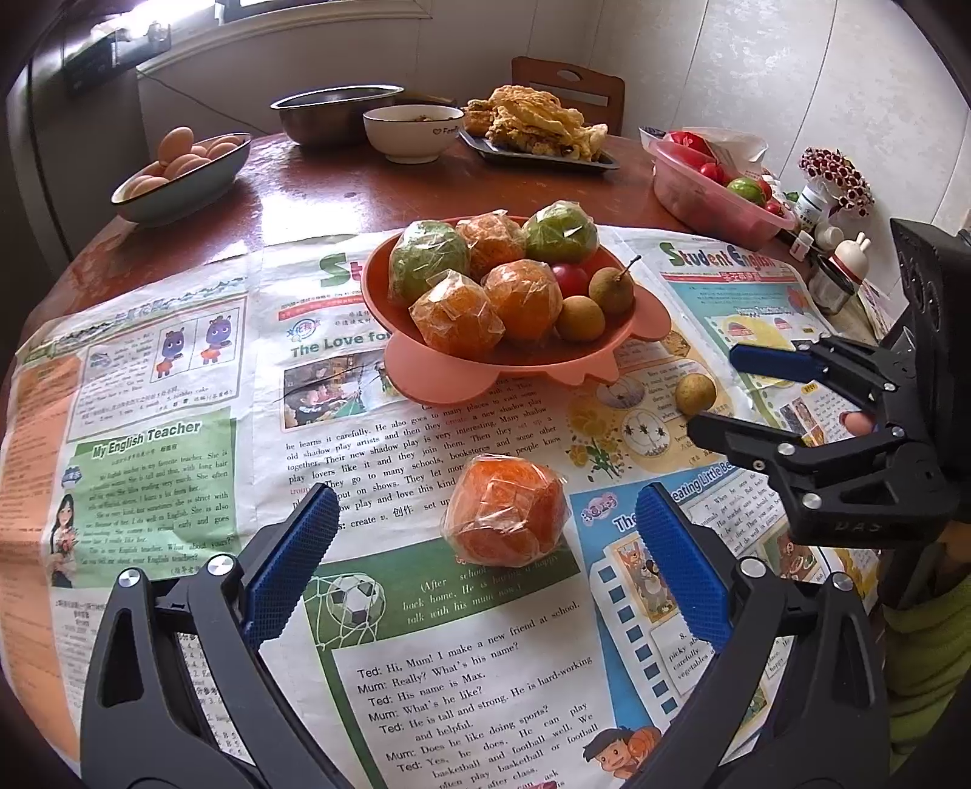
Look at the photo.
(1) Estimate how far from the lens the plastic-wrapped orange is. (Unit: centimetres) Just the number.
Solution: 10.7
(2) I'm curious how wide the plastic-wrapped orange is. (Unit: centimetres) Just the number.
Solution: 3.8
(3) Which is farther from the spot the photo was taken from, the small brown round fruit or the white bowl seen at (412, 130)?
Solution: white bowl
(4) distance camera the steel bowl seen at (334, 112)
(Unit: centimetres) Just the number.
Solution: 33.1
